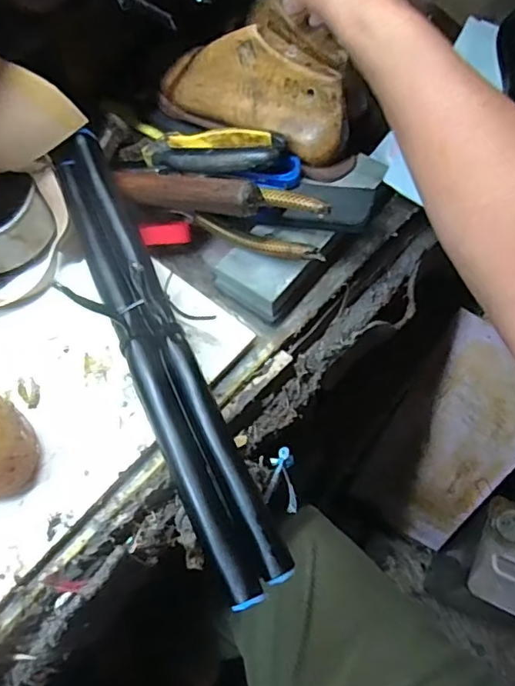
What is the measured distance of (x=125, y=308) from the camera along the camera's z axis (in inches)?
15.79

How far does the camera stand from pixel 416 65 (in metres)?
0.321

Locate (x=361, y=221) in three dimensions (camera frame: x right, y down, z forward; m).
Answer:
(0.084, -0.098, 0.432)

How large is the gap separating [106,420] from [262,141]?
270 millimetres

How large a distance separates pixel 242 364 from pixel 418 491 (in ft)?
1.917

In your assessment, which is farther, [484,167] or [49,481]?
[49,481]

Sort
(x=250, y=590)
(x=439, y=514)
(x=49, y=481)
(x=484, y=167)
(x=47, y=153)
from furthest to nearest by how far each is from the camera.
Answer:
(x=439, y=514) → (x=47, y=153) → (x=49, y=481) → (x=250, y=590) → (x=484, y=167)

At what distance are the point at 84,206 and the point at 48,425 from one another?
17.8 centimetres

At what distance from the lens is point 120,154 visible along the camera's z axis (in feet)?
1.672

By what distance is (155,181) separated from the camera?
0.426 metres

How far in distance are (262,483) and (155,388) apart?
0.414 feet

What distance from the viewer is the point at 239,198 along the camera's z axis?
1.272 ft

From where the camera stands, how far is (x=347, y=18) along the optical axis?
0.342 metres

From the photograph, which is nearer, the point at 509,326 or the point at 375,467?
the point at 509,326

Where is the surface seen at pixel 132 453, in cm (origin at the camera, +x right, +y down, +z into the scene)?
(-9.3, 8.2, 39.0)

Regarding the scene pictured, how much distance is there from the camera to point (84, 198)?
435mm

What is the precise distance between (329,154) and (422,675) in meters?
0.459

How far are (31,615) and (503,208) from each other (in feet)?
1.292

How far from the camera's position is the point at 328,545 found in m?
0.532

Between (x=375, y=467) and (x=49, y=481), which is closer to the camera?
(x=49, y=481)

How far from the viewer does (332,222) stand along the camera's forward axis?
0.440 m

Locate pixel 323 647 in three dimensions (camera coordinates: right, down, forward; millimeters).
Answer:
(61, 279, 482)

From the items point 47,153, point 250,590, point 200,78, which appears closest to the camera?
point 250,590
